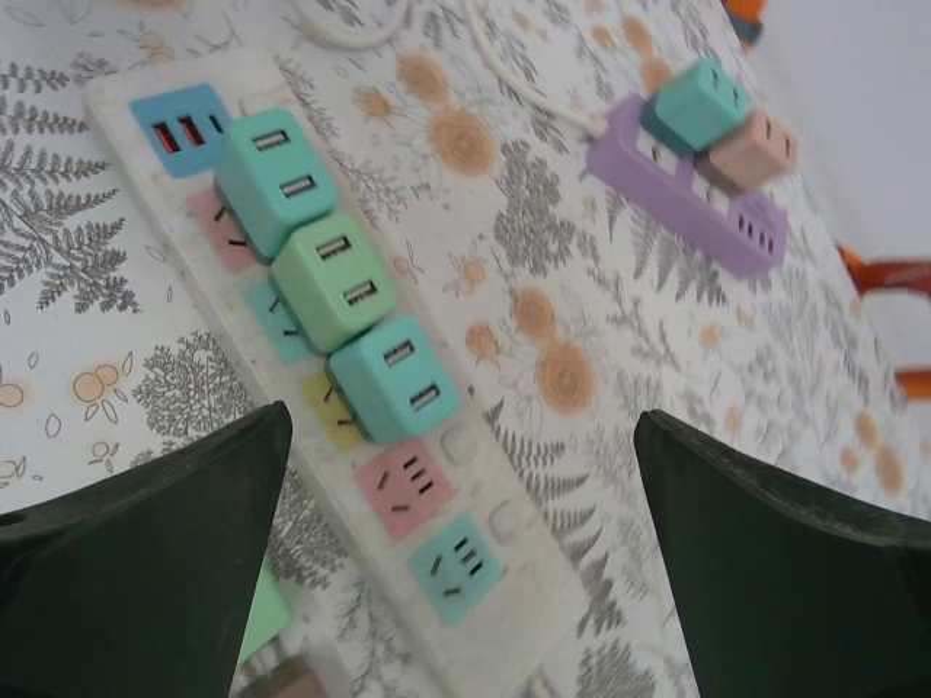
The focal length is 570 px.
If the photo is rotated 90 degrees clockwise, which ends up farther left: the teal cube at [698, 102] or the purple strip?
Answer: the purple strip
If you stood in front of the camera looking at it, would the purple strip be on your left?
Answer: yes
